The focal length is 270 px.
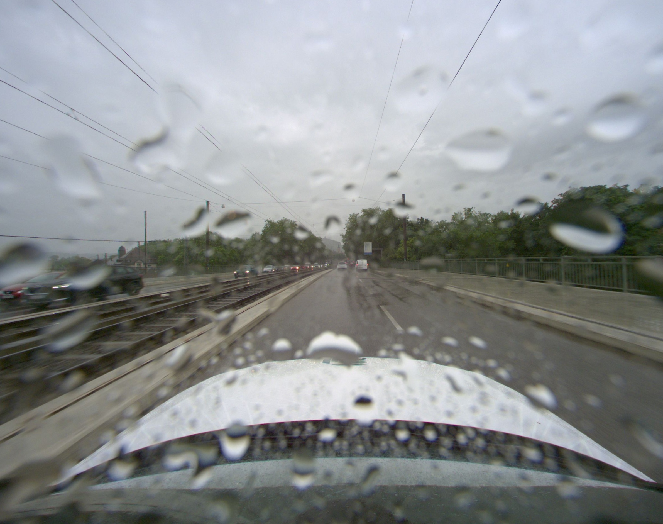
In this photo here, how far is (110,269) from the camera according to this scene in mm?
13342

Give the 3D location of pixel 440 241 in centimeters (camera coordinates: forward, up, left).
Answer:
(4644, 345, -1908)

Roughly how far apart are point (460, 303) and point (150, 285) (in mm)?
15552

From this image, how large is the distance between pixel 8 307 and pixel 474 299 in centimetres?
2062

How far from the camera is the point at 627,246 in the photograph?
2798 centimetres

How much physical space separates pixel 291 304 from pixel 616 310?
837 centimetres

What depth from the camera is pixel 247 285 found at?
15.8 metres

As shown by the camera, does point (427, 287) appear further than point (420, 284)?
No

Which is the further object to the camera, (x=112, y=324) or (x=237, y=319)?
(x=112, y=324)

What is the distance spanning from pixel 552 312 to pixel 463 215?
51.4 meters

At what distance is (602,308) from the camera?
6208 mm

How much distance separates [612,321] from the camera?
508cm

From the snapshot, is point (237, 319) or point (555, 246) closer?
point (237, 319)

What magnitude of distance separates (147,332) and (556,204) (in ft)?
194

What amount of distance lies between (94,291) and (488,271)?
2054cm

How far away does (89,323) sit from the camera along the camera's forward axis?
711 cm

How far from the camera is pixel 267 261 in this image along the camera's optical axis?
263 ft

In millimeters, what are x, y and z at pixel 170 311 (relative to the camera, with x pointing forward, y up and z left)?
(7894, -1372, 4546)

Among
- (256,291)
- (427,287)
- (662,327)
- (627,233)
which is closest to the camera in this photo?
(662,327)

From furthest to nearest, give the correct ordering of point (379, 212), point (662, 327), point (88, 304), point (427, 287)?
point (379, 212) → point (427, 287) → point (88, 304) → point (662, 327)

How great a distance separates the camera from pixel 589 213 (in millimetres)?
31314

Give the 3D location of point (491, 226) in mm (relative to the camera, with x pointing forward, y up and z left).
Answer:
(49656, 6594, -30157)

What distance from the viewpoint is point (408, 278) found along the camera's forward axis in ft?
60.8
